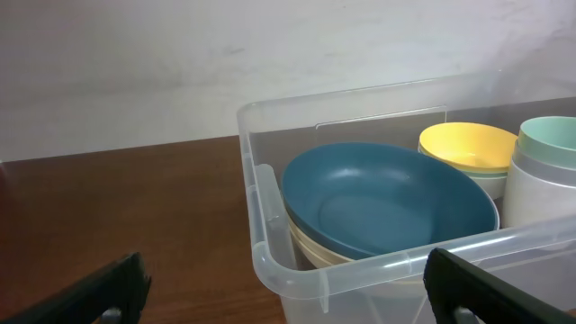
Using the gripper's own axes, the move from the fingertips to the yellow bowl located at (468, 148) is 25.2cm to the right, 8.9cm down and 30.7cm forward.
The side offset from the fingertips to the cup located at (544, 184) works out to 22.2cm to the right.
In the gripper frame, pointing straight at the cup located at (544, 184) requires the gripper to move down.
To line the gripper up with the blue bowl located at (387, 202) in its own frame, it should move 11.5cm to the right and 12.1cm down.
